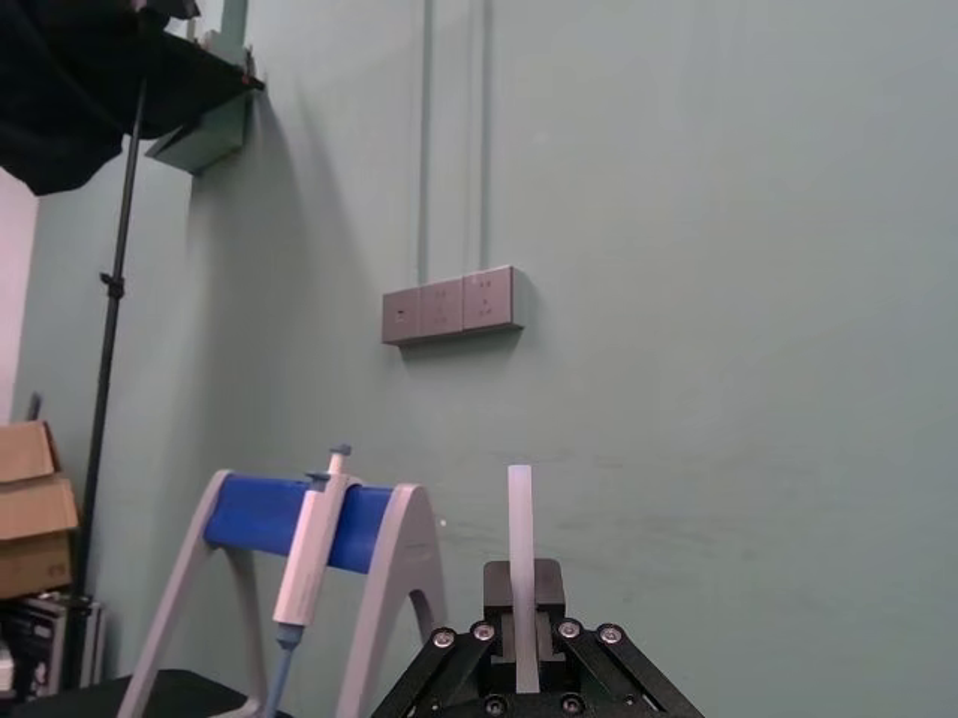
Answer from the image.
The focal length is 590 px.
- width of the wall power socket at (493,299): 9.0cm.
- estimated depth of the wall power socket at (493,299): 86.9cm.
